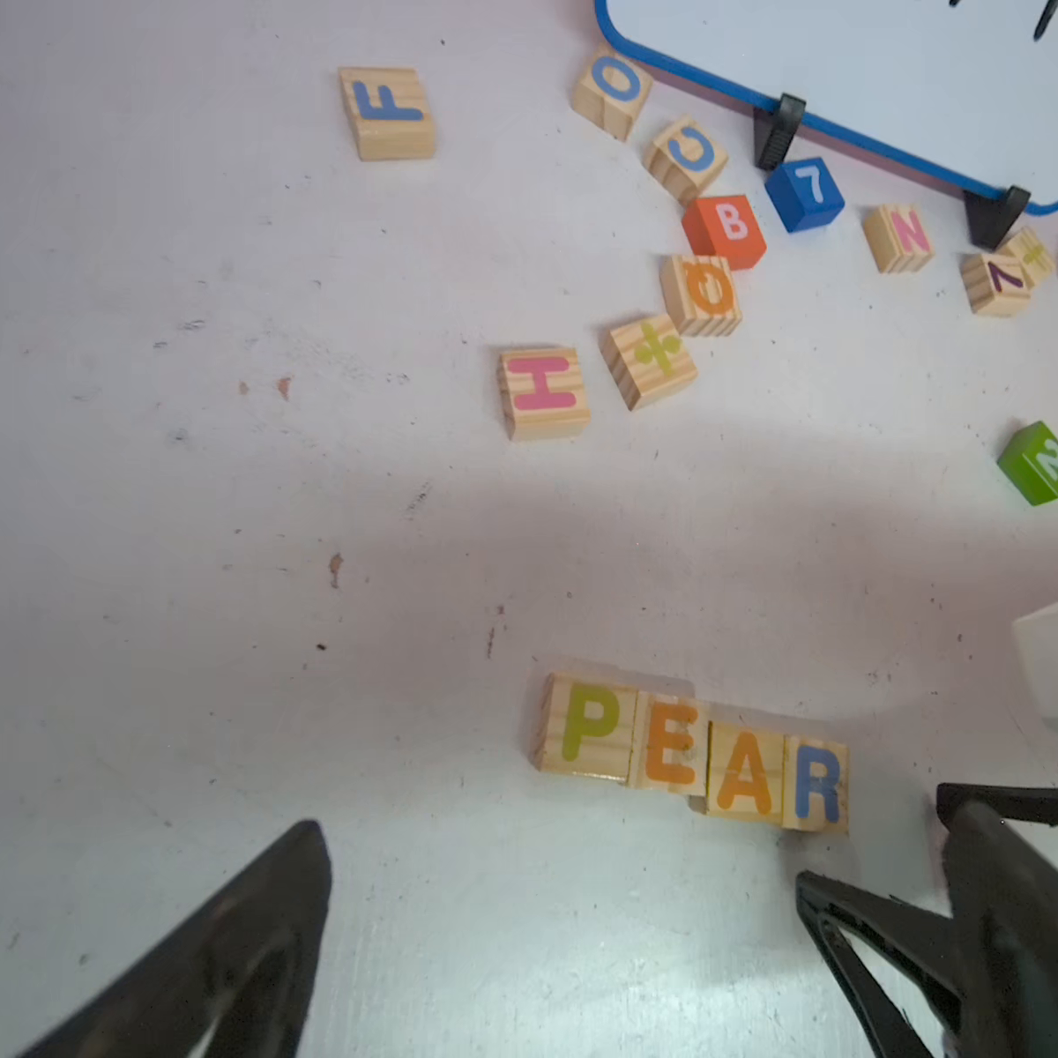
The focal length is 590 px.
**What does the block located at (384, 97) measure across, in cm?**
approximately 3.0 cm

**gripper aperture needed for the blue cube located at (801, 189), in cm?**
approximately 3.2 cm

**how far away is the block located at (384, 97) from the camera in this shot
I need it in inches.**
approximately 9.1 in

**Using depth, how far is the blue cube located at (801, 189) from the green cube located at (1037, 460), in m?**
approximately 0.177 m

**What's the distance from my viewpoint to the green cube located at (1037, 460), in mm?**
approximately 303 mm

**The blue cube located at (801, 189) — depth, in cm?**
approximately 29.7 cm

